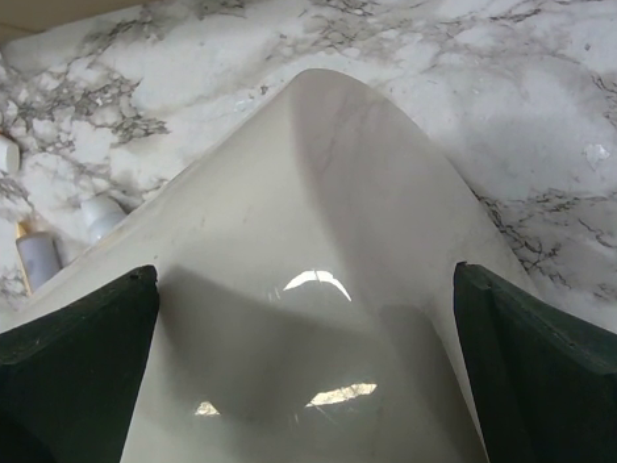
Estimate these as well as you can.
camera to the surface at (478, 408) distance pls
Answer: Depth: 12.8 cm.
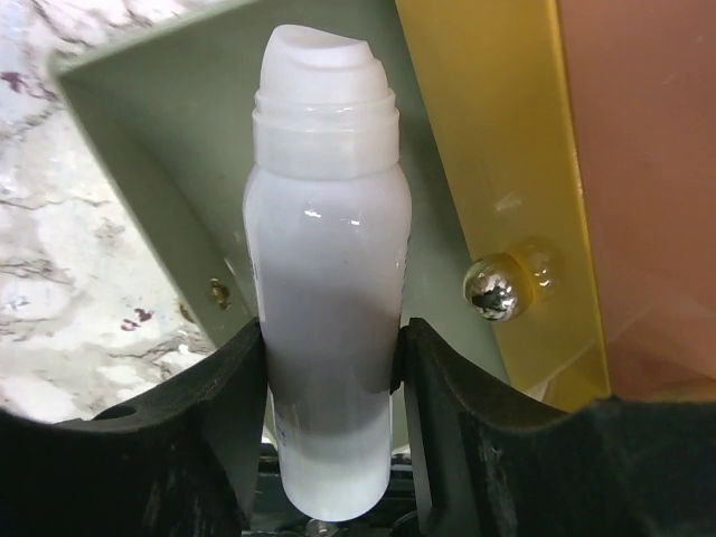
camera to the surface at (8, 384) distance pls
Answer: Depth: 26.7 cm.
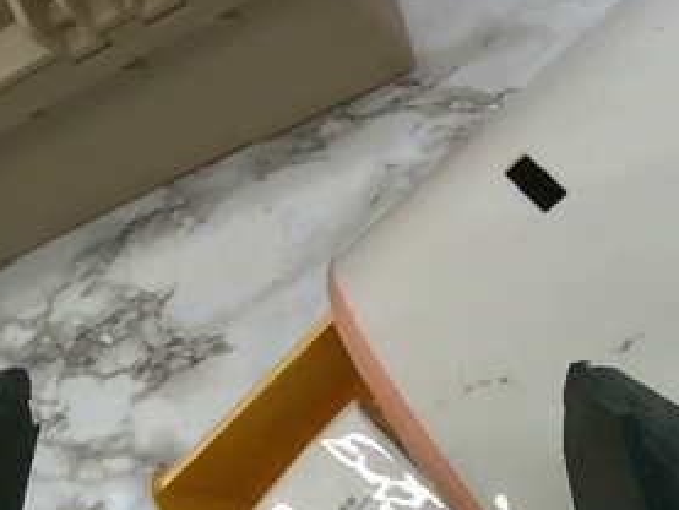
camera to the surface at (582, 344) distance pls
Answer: Depth: 20.3 cm.
